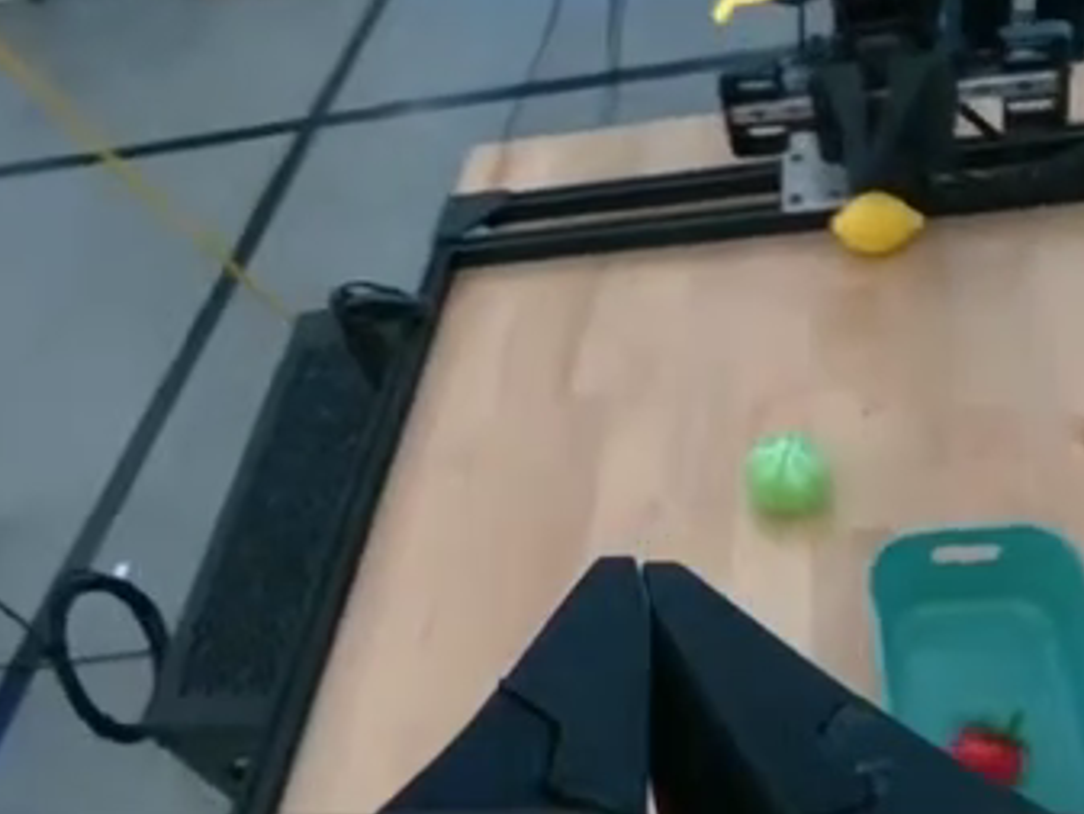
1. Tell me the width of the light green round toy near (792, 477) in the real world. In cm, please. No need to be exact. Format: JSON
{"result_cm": 5}
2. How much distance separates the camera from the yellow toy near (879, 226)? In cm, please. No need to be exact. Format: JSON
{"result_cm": 74}
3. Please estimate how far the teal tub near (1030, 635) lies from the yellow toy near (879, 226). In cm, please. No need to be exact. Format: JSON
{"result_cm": 32}
